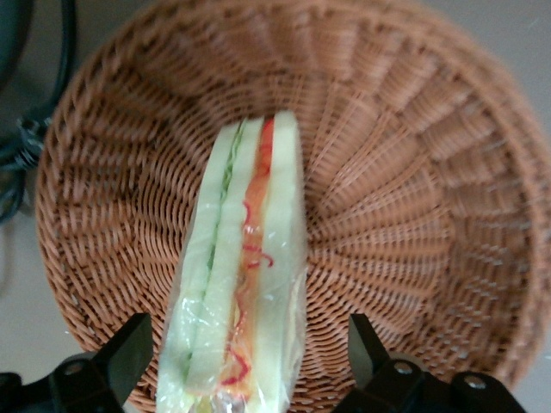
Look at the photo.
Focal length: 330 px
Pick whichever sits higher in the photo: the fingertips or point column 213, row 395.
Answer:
the fingertips
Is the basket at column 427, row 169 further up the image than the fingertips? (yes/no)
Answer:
yes
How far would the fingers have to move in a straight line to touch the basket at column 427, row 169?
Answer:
0.134 m
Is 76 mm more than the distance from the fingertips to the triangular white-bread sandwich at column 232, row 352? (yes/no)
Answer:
yes
